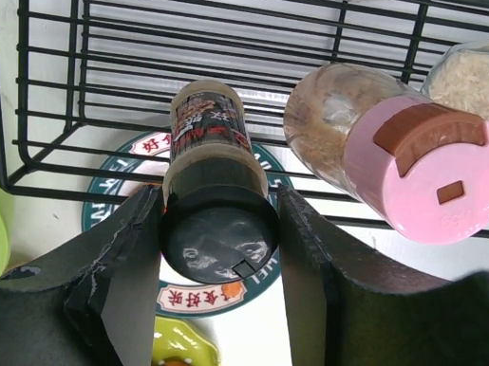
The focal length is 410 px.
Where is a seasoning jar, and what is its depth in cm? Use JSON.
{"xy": [412, 154], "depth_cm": 13.3}
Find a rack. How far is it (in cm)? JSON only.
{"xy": [186, 6], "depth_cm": 34.5}
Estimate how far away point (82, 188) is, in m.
0.387
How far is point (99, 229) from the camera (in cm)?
9.8
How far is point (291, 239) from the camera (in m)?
0.108
